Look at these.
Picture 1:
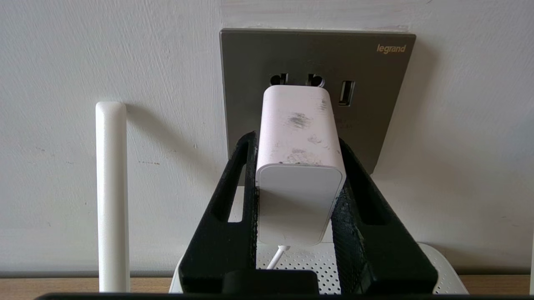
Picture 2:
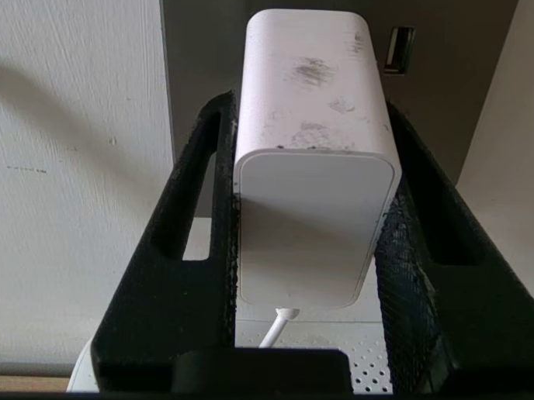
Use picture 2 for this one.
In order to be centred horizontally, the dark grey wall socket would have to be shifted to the left.
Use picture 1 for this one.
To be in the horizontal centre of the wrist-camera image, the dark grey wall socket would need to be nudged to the left.
